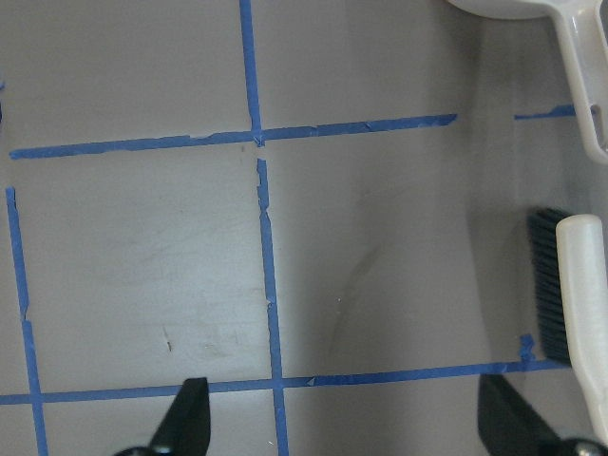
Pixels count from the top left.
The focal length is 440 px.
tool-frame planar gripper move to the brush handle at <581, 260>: Right by 0.212 metres, up by 0.009 metres.
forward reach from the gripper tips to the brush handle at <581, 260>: 0.205 metres.
